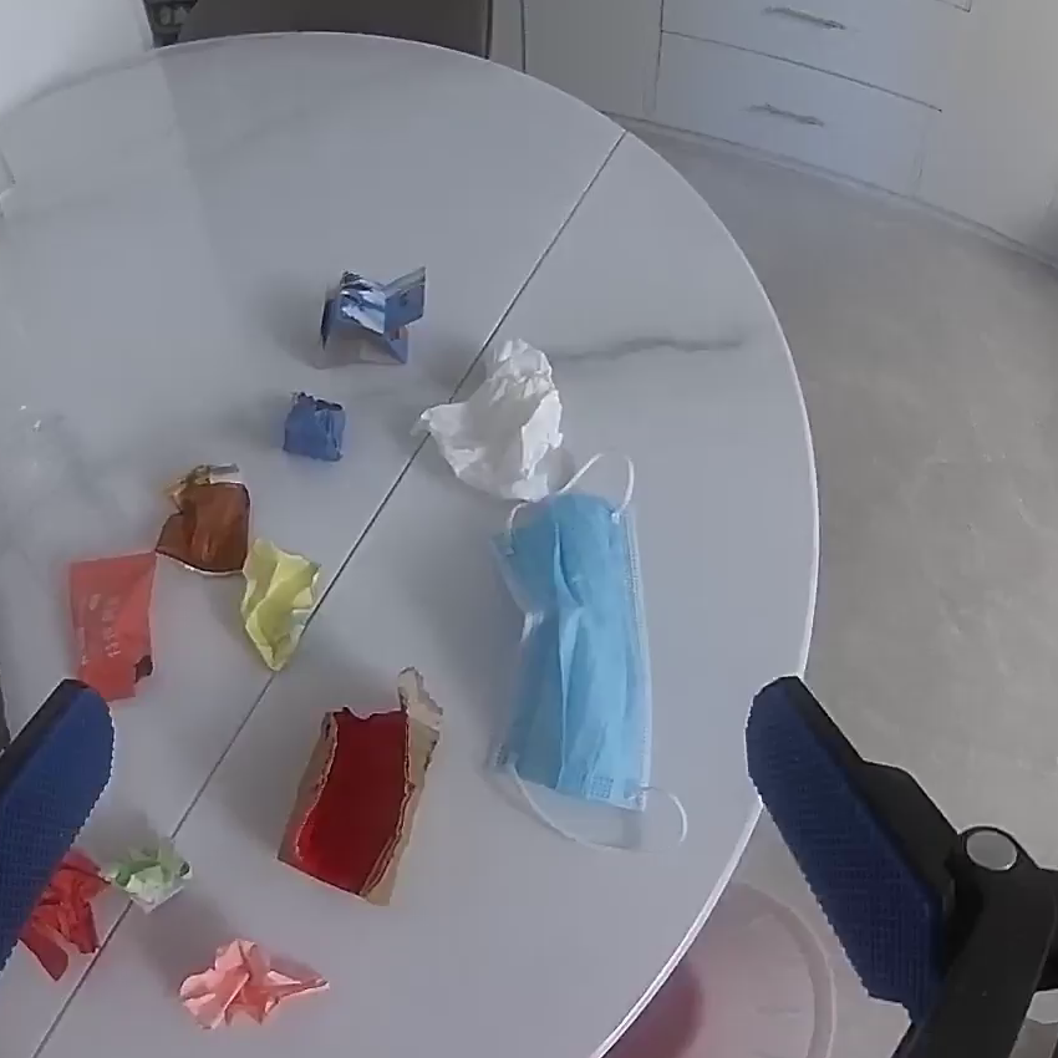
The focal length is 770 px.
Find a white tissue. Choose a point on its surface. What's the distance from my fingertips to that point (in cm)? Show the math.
Where the fingertips would meet: pixel (434, 684), depth: about 12.9 cm
White tissue: pixel (504, 421), depth: about 42.9 cm
Forward = object depth - fingertip depth = 42.9 - 12.9 = 30.0 cm
Right of the fingertips: about 4.2 cm
Down from the fingertips: about -6.5 cm
Straight-line distance = sqrt(forward^2 + right^2 + down^2) = sqrt(30.0^2 + 4.2^2 + (-6.5)^2) = 31.0 cm
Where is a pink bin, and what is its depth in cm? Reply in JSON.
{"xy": [693, 1036], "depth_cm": 51.4}
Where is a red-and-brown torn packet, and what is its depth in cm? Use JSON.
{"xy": [362, 791], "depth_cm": 28.7}
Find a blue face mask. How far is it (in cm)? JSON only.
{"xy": [576, 636], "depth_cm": 32.5}
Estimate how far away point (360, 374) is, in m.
0.485
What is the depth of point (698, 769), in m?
0.322
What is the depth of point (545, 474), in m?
0.417
